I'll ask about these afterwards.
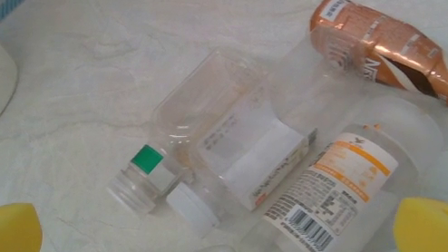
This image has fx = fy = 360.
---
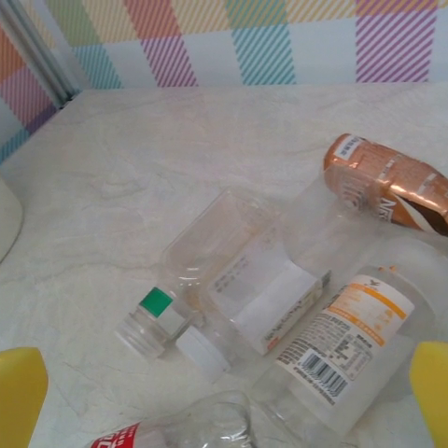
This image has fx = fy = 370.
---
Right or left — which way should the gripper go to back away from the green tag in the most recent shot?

Right.

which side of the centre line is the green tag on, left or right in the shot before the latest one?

Left.

